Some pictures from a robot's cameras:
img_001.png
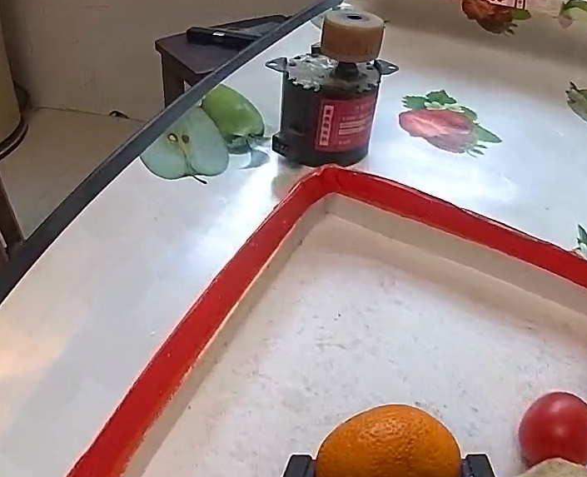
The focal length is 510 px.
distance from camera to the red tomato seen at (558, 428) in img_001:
6.2 inches
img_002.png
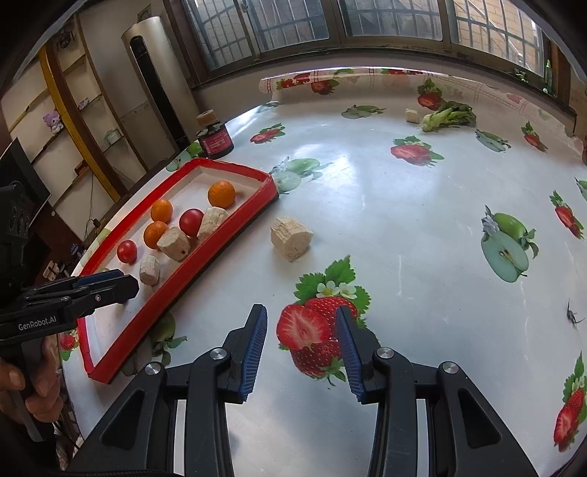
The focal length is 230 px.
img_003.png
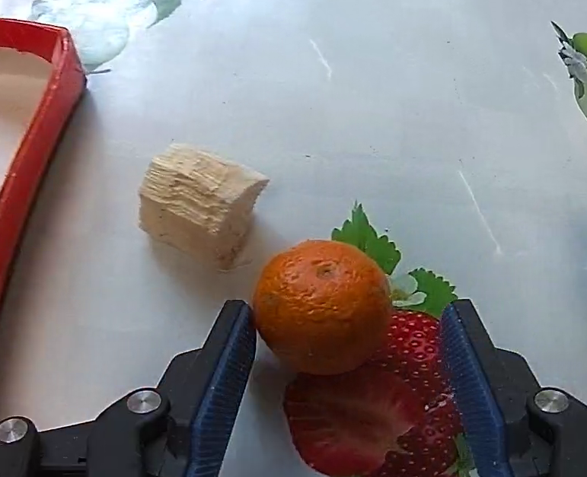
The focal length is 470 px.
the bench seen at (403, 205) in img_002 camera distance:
8.1 inches
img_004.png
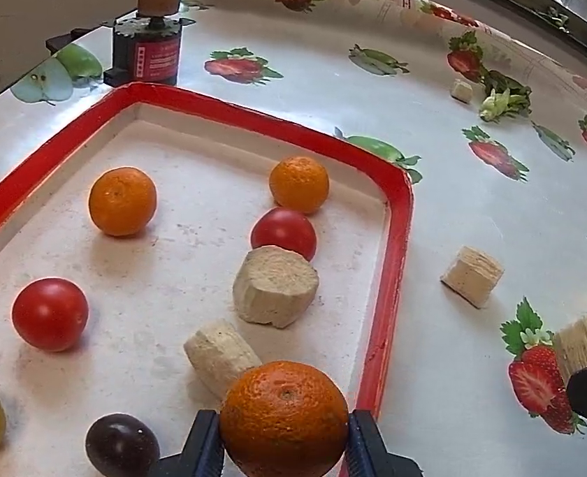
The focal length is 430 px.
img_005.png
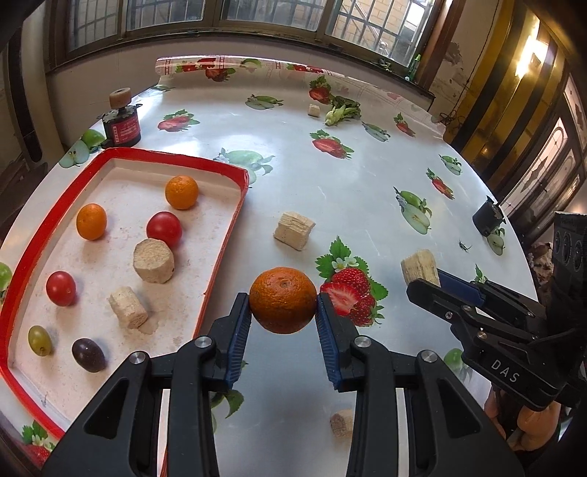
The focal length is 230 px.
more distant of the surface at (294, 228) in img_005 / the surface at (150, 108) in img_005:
The surface at (150, 108) in img_005
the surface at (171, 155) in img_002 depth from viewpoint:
70.6 inches
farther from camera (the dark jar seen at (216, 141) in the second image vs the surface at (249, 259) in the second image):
The dark jar seen at (216, 141) in the second image
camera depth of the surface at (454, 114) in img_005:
39.0 inches
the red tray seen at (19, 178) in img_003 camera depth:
4.8 inches
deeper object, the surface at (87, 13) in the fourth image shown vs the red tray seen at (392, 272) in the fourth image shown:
The surface at (87, 13) in the fourth image shown
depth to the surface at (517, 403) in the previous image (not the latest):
8.1 inches
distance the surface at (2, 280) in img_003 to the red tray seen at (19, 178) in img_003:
1.2 inches
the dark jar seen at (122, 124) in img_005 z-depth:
9.1 inches
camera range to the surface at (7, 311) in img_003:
5.2 inches
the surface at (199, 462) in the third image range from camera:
3.0 inches
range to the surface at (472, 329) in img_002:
4.8 inches
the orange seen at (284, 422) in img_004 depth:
4.0 inches
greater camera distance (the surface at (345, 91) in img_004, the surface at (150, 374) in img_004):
The surface at (345, 91) in img_004
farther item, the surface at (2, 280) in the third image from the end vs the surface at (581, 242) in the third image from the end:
The surface at (581, 242) in the third image from the end
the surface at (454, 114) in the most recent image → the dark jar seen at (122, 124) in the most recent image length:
67.0 inches
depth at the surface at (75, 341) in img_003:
5.2 inches
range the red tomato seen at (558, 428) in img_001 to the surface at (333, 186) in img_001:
6.3 inches
